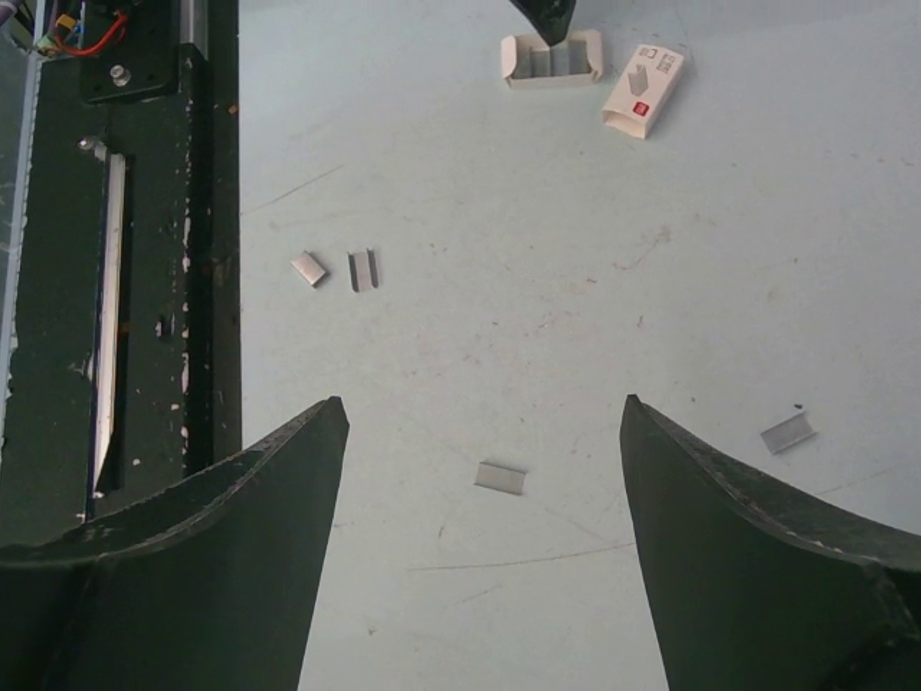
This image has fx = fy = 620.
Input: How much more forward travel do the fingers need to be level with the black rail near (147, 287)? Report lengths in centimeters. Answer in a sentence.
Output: The axial distance from the jaws to the black rail near (147, 287) is 20.1 cm.
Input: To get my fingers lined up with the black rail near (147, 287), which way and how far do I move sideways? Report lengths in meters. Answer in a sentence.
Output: Seen from the wrist camera, the black rail near (147, 287) is offset from the fingertips by 0.219 m left.
